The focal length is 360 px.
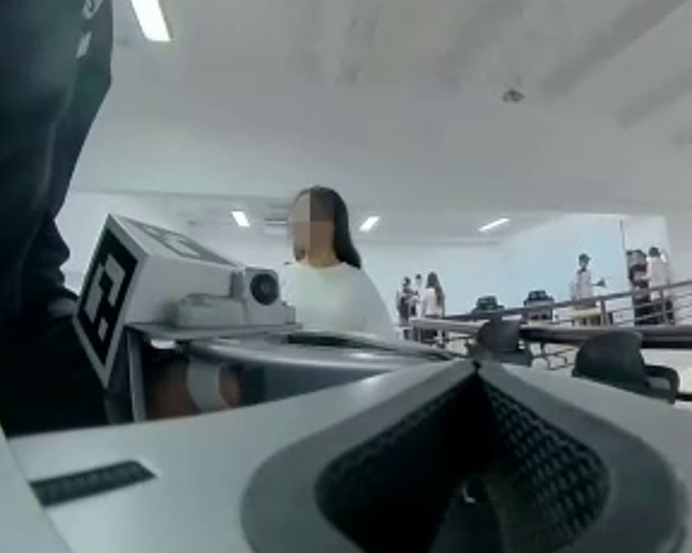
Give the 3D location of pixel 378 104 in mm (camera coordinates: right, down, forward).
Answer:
(262, -1784, 3584)

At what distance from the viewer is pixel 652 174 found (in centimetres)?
373.1

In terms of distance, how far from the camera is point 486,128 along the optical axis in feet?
11.942

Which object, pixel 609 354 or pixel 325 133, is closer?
pixel 609 354

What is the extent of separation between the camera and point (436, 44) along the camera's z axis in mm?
2978

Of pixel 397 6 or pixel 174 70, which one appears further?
pixel 174 70

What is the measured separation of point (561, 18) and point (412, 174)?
7.142 feet

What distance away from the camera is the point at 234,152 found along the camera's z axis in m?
3.615

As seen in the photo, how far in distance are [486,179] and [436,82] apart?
1.245m

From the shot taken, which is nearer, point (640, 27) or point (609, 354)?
point (609, 354)

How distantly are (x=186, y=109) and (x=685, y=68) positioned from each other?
18.680ft

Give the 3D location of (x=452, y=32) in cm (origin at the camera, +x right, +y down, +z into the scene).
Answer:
(85.4, -223.6, 276.6)

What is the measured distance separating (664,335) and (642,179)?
443.4cm

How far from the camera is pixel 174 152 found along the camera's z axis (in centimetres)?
362.7

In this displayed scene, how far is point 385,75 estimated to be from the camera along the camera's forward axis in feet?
11.703

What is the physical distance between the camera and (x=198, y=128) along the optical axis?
11.793 ft

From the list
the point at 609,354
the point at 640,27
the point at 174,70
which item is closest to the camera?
the point at 609,354

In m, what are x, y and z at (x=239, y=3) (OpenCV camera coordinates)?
(-1.020, -2.079, 2.537)

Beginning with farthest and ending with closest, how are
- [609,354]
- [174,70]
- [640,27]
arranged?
1. [174,70]
2. [640,27]
3. [609,354]

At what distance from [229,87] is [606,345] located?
12.843 feet

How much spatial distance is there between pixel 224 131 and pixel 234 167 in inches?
15.02

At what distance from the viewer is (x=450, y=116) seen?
361.6 centimetres

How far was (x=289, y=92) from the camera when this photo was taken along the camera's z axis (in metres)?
3.555
